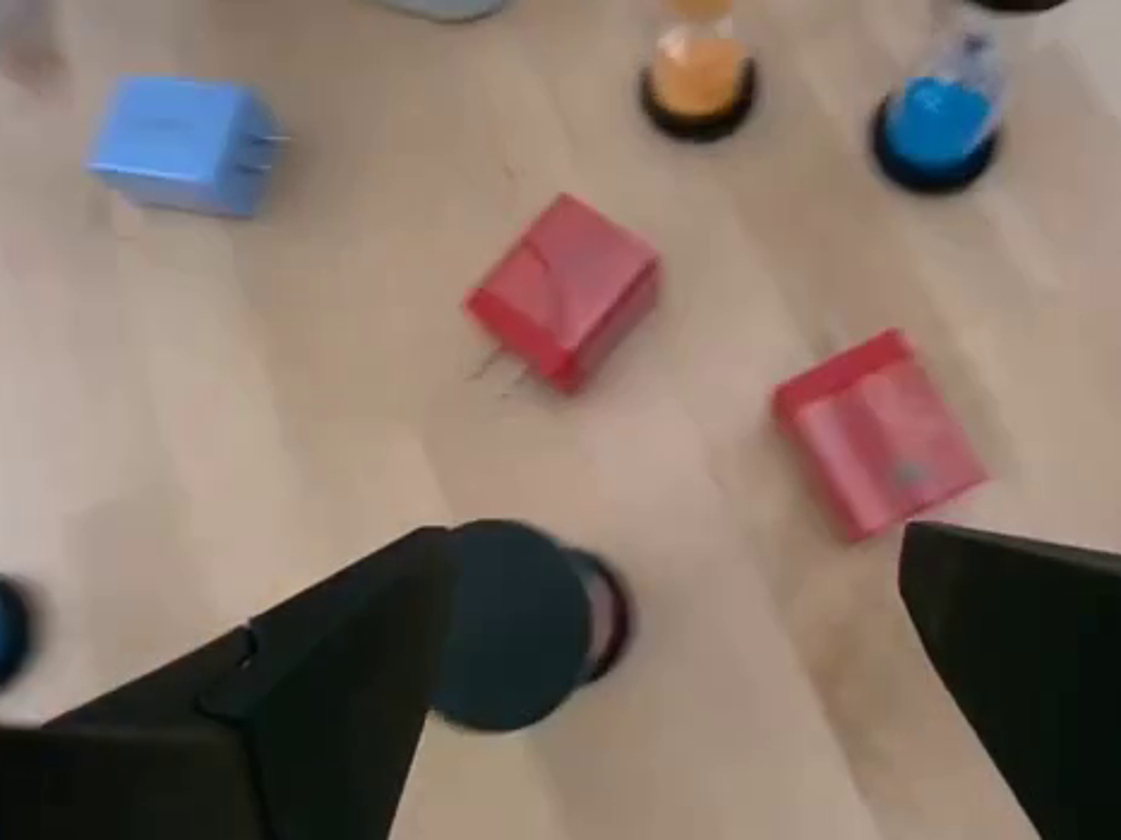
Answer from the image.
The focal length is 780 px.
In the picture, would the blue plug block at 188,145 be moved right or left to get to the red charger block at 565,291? right
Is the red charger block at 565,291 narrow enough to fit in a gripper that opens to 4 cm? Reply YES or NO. NO
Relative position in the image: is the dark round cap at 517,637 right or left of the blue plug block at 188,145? right
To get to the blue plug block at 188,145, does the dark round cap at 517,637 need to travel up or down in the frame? up
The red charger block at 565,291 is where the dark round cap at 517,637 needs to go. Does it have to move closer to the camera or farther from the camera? farther
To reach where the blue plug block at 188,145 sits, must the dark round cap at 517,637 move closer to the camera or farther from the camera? farther
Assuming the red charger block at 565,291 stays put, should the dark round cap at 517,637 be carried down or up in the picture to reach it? up
